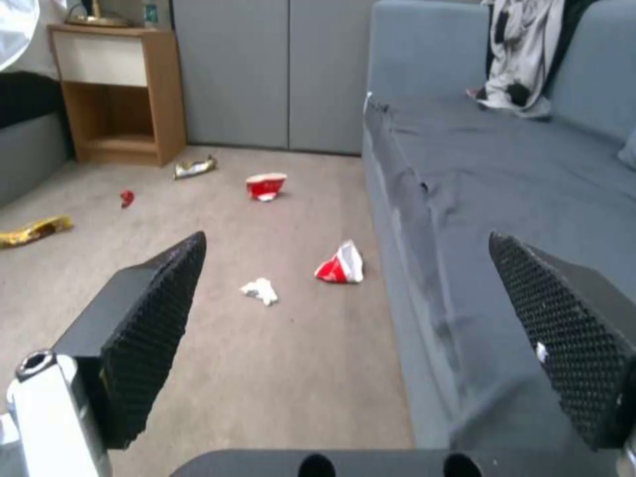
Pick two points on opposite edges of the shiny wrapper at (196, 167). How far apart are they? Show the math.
Physical size ≈ 18.4 cm
Endpoints: (174, 172), (216, 163)
Size in the image = √((216 - 174)² + (172 - 163)²) = 43 px
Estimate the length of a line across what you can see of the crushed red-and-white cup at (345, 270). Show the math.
Physical size ≈ 9.4 cm
Endpoints: (332, 257), (356, 282)
Size in the image = √((356 - 332)² + (282 - 257)²) = 35 px
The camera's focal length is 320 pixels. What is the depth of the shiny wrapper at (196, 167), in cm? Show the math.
Depth = focal length · physical size / size in the image = 320 · 18.4 / 43 = 136.9 cm
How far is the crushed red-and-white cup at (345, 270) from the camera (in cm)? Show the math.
Depth = focal length · physical size / size in the image = 320 · 9.4 / 35 = 85.9 cm
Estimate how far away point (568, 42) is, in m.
1.043
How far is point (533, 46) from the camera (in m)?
1.111
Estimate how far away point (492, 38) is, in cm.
133.0
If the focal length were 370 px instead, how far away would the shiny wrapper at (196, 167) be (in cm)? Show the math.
Depth = focal length · physical size / size in the image = 370 · 18.4 / 43 = 158.3 cm
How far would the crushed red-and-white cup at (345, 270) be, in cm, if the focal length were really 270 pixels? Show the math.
Depth = focal length · physical size / size in the image = 270 · 9.4 / 35 = 72.5 cm
